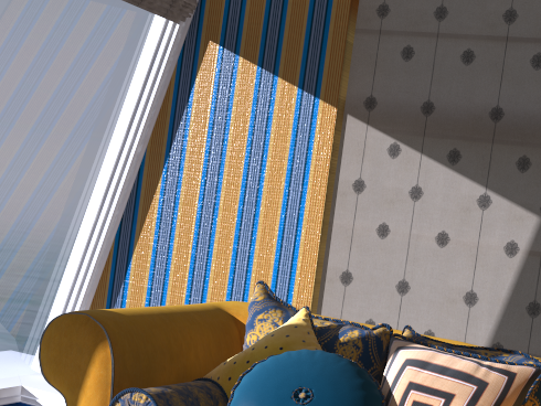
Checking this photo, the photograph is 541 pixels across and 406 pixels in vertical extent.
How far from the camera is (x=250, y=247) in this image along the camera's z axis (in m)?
5.22

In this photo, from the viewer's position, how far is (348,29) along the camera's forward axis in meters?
5.05

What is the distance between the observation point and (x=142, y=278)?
18.1 ft

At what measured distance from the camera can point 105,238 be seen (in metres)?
5.55

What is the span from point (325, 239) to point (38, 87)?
25.5 meters

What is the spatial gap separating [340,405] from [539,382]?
0.65 meters

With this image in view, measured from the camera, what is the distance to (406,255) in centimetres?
486

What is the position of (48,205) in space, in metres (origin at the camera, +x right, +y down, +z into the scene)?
(-6.68, 0.09, 29.89)

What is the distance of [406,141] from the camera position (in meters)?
4.90

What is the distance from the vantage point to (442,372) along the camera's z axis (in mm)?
2962

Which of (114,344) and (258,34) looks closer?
(114,344)

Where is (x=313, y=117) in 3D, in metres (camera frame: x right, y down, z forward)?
(0.22, -0.44, 5.10)

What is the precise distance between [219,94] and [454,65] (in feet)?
4.31

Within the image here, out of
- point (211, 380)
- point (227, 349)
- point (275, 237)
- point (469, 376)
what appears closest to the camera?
point (469, 376)

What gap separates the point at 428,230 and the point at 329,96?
0.87 m

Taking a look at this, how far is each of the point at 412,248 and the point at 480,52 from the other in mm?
1019

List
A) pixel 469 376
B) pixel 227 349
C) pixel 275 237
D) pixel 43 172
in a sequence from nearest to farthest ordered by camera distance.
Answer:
pixel 469 376, pixel 227 349, pixel 275 237, pixel 43 172

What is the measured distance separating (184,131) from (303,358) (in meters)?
2.67

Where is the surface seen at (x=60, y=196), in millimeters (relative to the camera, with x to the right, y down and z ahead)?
(-6354, -175, 30054)

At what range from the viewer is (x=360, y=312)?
16.2ft

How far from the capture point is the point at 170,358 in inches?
130

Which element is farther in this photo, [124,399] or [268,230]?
[268,230]
